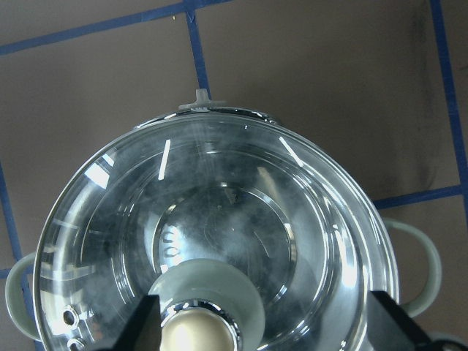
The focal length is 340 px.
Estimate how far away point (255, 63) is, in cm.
34.4
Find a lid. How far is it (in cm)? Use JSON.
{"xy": [212, 183], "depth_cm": 30.3}
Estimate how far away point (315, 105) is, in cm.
34.3
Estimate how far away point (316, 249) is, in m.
0.292
